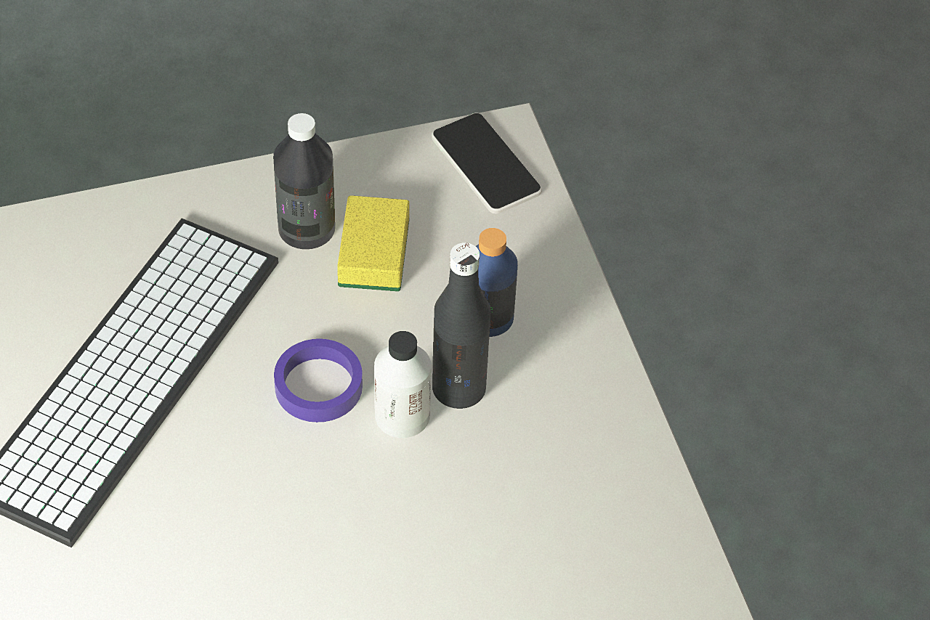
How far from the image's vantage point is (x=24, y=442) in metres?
2.18

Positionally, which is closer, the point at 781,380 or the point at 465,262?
the point at 465,262

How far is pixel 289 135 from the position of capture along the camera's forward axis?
2.26 meters

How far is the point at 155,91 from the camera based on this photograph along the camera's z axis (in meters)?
3.50

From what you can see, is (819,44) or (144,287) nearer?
(144,287)

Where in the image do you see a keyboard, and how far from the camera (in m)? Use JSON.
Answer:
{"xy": [126, 380], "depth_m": 2.233}

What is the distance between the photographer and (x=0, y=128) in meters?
3.44

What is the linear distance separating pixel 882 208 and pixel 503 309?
1.30 meters

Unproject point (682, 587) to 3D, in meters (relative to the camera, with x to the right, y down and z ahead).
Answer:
(0.226, 0.288, 2.110)

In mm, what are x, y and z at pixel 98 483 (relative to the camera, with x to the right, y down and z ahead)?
(-387, 183, 2149)

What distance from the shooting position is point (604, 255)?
3306mm

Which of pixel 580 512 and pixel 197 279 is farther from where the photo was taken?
pixel 197 279

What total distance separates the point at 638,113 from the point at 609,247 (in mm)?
310

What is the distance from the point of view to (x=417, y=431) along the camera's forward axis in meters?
2.21

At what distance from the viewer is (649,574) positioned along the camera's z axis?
2118mm

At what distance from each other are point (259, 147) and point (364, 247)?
1139 millimetres

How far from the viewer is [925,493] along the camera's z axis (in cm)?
303.7

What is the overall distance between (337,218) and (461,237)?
0.490 ft
